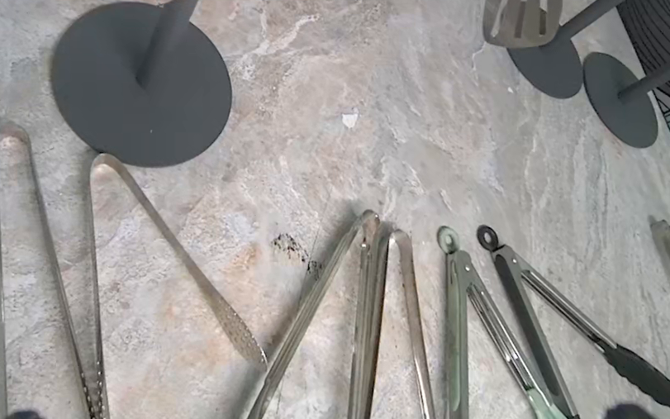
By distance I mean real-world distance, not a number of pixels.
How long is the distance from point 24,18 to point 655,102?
0.825 meters

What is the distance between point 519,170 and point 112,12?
0.449m

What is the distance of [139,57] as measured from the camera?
1.461 ft

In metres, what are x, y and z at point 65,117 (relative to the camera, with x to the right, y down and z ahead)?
(-0.202, -0.066, 0.407)

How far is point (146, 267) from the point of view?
41.1 centimetres

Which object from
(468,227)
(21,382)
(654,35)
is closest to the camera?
(21,382)

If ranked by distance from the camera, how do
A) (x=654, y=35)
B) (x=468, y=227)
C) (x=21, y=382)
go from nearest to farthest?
1. (x=21, y=382)
2. (x=468, y=227)
3. (x=654, y=35)

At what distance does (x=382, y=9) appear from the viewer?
0.605 metres

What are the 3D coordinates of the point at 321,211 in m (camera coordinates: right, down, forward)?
(-0.012, -0.001, 0.492)

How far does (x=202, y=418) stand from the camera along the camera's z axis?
40.4cm

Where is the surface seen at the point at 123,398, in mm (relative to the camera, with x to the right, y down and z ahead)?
(-138, 112, 384)

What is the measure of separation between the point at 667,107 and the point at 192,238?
2.659ft

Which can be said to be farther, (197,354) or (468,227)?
(468,227)

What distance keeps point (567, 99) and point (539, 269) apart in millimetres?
245

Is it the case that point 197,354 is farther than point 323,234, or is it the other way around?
point 323,234

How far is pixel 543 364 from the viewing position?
1.788ft

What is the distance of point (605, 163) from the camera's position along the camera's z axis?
0.708m

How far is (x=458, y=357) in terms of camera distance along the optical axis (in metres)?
0.506

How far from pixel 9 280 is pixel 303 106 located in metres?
0.269

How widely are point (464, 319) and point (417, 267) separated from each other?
0.058m

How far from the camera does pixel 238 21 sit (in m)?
0.507

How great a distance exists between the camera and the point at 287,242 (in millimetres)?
469
